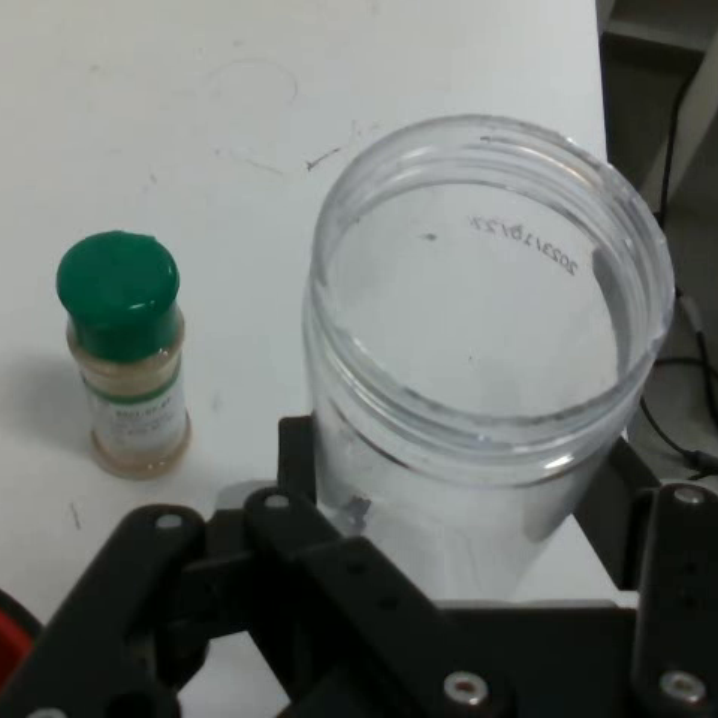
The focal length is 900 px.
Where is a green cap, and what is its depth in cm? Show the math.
Pixel: (118, 280)
Opposite edges: (118, 232), (118, 362)
Apparent size = 362 - 232 = 130 px
Actual size ≈ 4.0 cm
Depth = focal length * actual size / apparent size = 900 * 4.0 / 130 = 27.7 cm
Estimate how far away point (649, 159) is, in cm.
125.9
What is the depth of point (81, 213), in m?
0.416
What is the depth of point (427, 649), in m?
0.099
